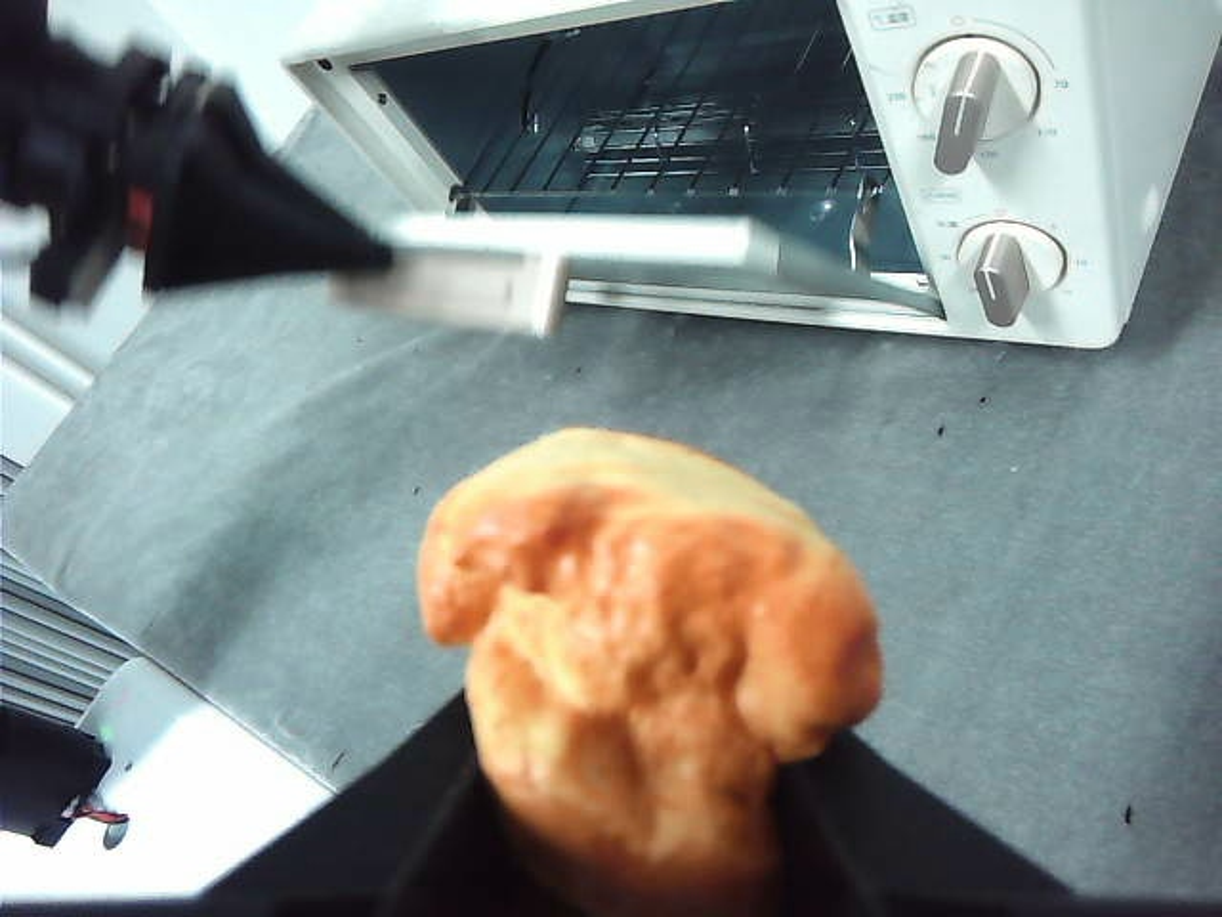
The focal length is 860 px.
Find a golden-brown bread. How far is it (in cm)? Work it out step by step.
Location: (650, 631)
Edge pixels: (476, 748), (864, 588)
Size in pixels = √((864 - 476)² + (748 - 588)²) = 420 px
True size ≈ 4.2 cm
Distance = focal length × true size / size in pixels = 860 × 4.2 / 420 = 8.6 cm
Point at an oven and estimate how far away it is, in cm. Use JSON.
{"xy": [1127, 172], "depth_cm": 28.5}
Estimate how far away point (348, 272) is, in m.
0.36
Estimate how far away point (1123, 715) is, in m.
0.29
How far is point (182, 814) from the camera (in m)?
0.46
